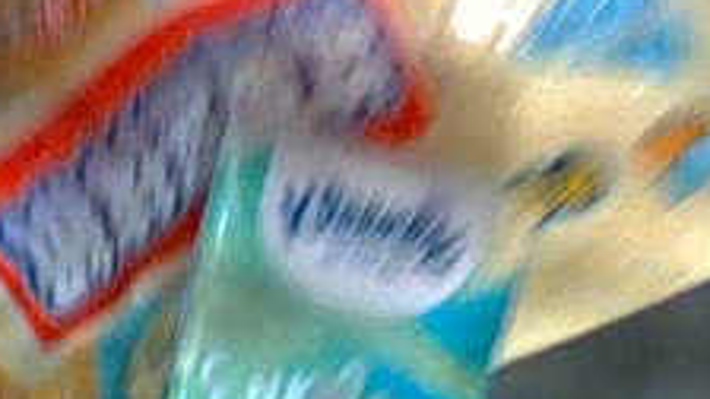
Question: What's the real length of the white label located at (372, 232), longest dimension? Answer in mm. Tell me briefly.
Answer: Estimated 35 mm.

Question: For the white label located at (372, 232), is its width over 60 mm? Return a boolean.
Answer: False

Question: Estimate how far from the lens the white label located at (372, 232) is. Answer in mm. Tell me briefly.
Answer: 162 mm.

